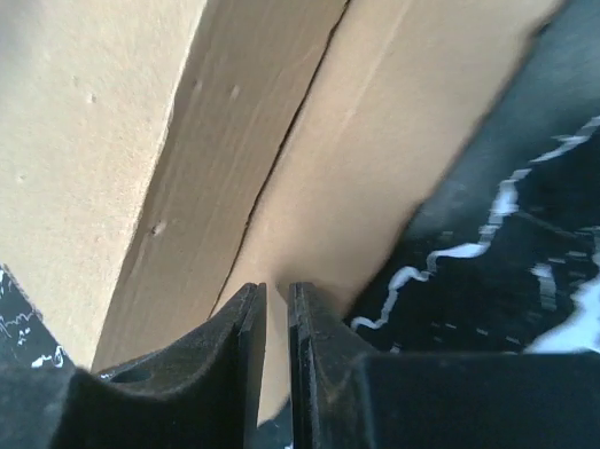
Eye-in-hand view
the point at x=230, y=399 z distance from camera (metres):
0.09
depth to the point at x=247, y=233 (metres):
0.17
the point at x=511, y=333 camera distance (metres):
0.12
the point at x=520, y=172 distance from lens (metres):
0.11
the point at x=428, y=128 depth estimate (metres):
0.12
